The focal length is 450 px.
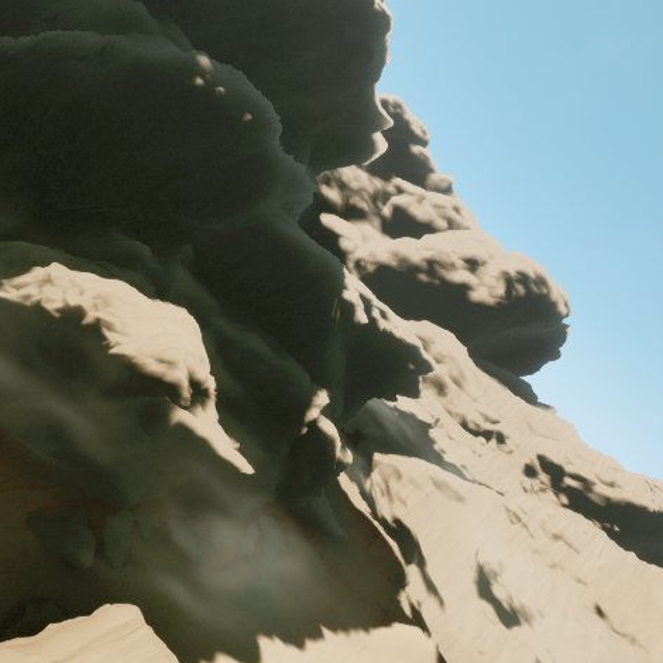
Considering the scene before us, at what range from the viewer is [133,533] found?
26053 millimetres

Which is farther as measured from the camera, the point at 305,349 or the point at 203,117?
the point at 305,349

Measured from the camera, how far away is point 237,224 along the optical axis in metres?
39.2

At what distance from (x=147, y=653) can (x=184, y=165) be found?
29546mm

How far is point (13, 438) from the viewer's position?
2187cm

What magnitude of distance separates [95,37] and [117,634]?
3684 centimetres

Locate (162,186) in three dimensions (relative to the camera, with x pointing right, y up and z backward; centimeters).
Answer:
(-1294, 1108, -3262)

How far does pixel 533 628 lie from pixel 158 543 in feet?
102

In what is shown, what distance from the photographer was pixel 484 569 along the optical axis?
44.1 m

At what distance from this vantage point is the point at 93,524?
77.2 feet

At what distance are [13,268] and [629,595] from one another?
52.7m

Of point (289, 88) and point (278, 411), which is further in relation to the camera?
point (289, 88)

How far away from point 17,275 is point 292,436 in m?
21.0

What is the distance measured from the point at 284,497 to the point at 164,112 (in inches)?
1231

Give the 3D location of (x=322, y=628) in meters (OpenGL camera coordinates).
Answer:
(-0.92, -22.08, -36.08)

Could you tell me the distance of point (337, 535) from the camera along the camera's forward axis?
4346cm

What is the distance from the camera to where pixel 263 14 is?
42.7 meters

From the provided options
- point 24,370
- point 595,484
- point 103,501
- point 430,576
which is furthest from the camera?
point 595,484

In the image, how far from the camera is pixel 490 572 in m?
43.7

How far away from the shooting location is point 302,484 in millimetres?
35777

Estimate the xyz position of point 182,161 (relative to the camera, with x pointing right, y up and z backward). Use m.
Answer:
(-11.57, 13.18, -33.00)

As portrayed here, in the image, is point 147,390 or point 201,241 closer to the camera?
point 147,390

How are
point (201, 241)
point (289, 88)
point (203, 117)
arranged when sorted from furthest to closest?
point (289, 88) → point (201, 241) → point (203, 117)
